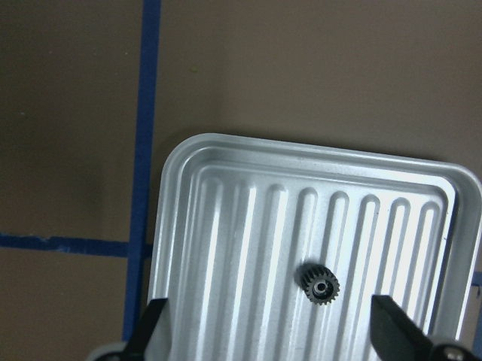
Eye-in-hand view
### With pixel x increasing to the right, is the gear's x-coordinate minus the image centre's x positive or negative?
positive

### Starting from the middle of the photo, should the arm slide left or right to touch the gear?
right

